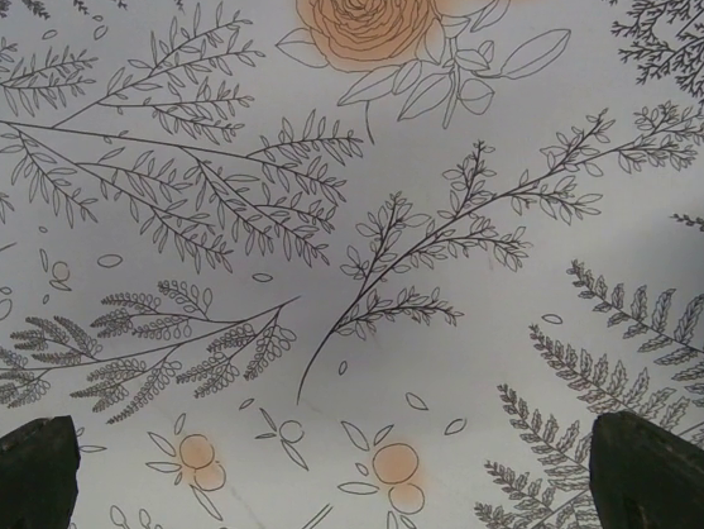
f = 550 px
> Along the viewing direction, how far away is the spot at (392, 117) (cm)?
15 cm.
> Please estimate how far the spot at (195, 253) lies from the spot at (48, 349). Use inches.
2 in.
